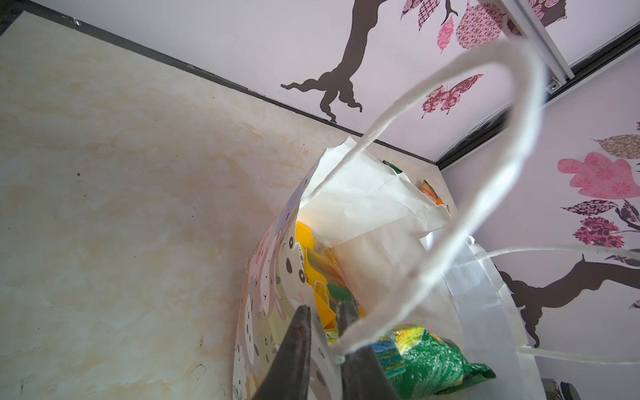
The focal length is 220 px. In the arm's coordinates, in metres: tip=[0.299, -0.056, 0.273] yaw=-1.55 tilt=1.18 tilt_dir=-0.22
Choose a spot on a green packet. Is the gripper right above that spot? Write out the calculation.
Green packet: pixel (423, 361)
Where the gripper would land: (270, 335)
Gap right in the image ≈ 0.108 m
Gap up in the image ≈ -0.011 m
Image right, in the arm's axes = (cos(yaw), sin(yaw)) = (cos(-1.55), sin(-1.55)) = (0.021, -1.000)
Image up, in the arm's axes = (-sin(yaw), cos(yaw)) = (1.000, 0.021)
Move = gap right × image right + gap up × image up = 0.108 × (0.021, -1.000) + (-0.011) × (1.000, 0.021) = (-0.009, -0.108) m
New position = tip + move = (0.299, -0.056) + (-0.009, -0.108) = (0.290, -0.164) m
Length of the move = √((-0.009)² + (-0.108)²) = 0.108 m
Lined up (within 0.02 m)? 0.108 ≥ 0.02, so no
